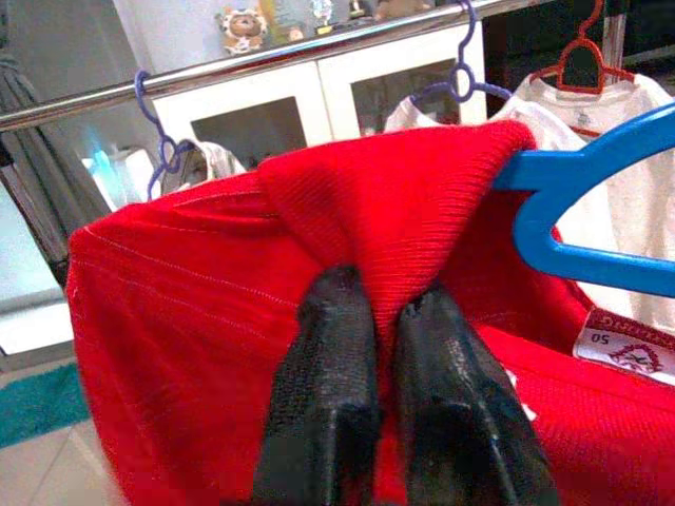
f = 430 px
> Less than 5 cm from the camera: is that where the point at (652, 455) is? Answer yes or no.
no
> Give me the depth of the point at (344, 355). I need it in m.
~0.064 m
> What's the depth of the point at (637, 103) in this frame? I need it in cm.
~45.8 cm
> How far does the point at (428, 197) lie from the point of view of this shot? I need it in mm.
~74 mm
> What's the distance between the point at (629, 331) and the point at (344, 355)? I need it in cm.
~7.7 cm
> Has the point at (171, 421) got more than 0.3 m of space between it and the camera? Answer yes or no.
no
